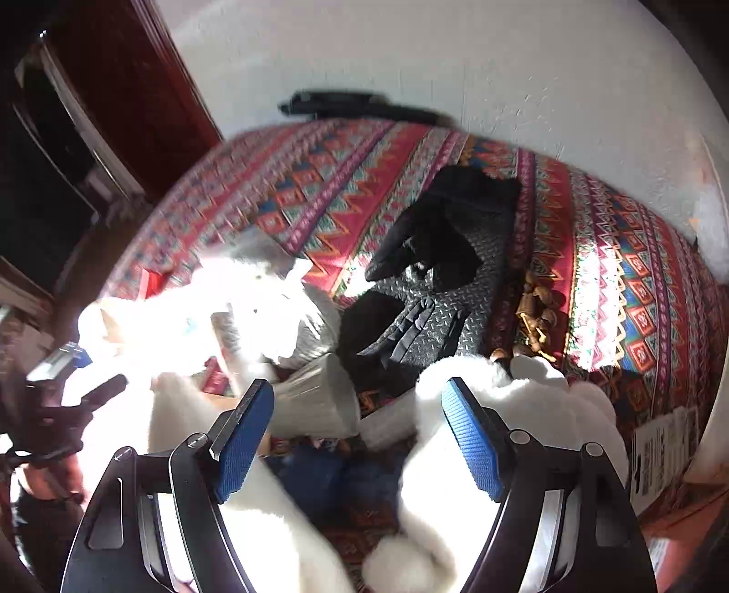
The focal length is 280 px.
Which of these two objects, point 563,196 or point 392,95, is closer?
point 563,196

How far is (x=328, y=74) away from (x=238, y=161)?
0.24m

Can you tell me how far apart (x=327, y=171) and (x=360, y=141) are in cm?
8.2

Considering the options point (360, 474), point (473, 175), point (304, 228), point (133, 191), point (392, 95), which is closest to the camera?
point (360, 474)

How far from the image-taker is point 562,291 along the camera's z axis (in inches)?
8.46

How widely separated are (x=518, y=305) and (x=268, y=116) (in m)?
0.65

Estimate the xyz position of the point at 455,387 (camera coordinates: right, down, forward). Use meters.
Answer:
(0.037, 0.030, 0.101)

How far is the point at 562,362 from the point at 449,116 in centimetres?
42.8

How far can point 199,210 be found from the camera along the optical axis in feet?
1.16

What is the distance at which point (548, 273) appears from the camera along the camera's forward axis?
22.5 cm

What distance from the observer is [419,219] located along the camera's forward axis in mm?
217

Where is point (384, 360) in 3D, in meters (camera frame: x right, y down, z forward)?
(0.018, 0.037, 0.201)

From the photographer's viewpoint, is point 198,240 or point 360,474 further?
point 198,240

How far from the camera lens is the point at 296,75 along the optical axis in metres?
0.40

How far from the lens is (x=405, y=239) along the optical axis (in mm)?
199

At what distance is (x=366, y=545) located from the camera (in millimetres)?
152

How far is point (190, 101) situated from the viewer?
531mm
